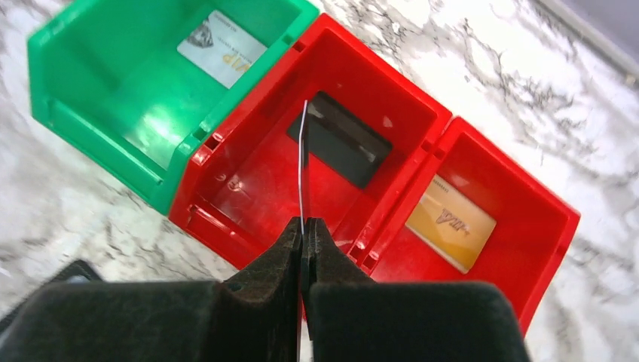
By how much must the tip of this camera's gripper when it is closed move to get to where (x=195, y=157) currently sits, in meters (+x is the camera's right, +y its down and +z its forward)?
(-0.069, -0.034, 0.047)

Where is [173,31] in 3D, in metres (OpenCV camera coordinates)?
(-0.130, -0.133, 0.283)

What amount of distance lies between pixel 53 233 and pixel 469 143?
1.049ft

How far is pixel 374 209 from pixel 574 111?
0.960 ft

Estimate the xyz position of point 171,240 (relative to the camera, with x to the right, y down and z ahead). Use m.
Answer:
(-0.120, 0.046, 0.260)

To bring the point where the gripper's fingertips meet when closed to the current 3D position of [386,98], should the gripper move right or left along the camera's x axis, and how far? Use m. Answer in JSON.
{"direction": "right", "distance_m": 0.057}

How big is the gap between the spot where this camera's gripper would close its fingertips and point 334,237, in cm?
12.8

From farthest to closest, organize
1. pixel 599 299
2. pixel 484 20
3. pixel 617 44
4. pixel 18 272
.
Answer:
pixel 617 44
pixel 484 20
pixel 599 299
pixel 18 272

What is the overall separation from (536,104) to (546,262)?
0.646 ft

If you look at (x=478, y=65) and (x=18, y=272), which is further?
(x=478, y=65)

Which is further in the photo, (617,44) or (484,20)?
(617,44)

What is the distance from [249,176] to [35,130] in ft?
0.567

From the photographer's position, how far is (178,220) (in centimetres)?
22.8

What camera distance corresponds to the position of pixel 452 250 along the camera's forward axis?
0.291 m

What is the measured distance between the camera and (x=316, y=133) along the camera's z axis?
0.291 metres

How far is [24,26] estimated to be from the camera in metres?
0.272

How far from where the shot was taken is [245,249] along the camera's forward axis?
0.227 metres

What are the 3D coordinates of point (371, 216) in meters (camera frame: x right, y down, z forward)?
(0.031, 0.021, 0.209)

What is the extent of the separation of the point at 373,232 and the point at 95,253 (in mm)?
213

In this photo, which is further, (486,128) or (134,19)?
(486,128)

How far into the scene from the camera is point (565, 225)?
0.232 meters

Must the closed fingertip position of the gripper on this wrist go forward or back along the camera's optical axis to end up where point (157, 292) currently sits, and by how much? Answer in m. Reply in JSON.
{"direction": "back", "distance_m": 0.116}

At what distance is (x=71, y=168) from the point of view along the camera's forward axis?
0.845 ft

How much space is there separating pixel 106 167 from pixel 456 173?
0.894 ft

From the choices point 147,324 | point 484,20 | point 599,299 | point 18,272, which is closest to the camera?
point 147,324

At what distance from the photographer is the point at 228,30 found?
29.6 centimetres

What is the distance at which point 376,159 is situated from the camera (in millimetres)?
296
